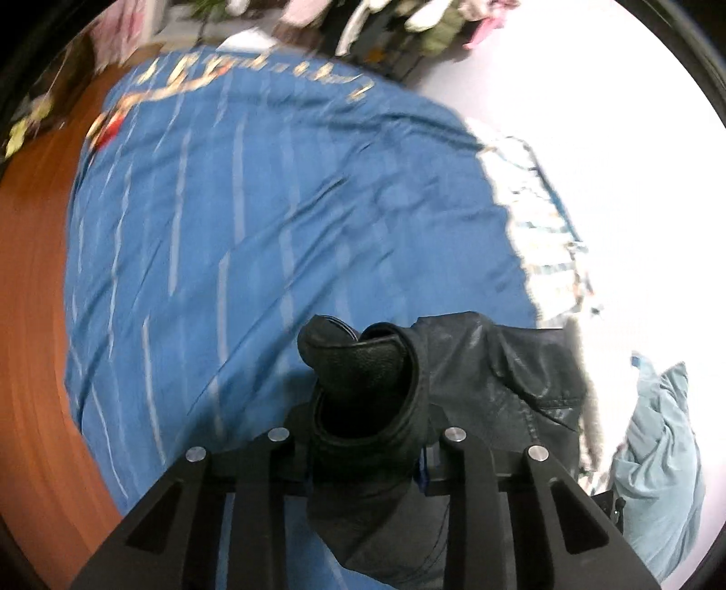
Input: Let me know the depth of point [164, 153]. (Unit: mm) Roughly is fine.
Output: 235 millimetres
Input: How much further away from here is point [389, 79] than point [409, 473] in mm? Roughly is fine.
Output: 1318 millimetres
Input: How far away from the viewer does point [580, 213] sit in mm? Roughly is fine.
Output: 900 millimetres
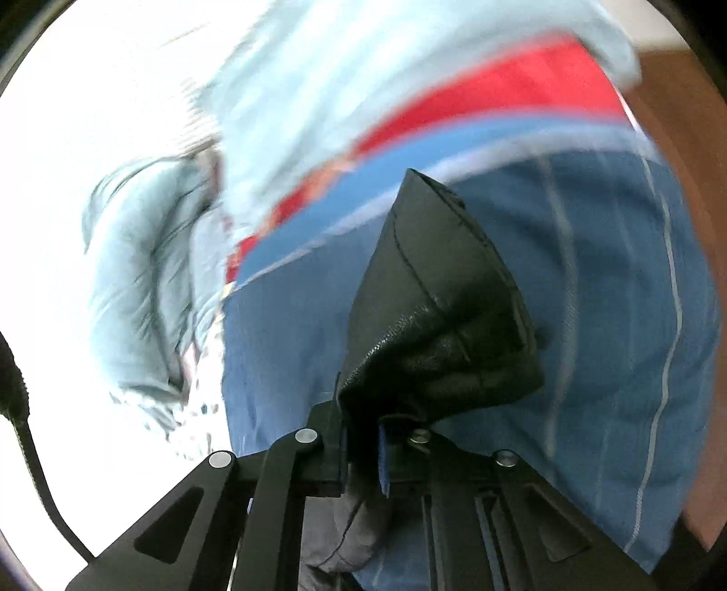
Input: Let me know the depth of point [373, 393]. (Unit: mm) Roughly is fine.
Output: 86 millimetres
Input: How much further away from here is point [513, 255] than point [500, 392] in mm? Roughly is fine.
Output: 28 millimetres
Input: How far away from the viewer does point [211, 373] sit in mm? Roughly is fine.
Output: 426 millimetres
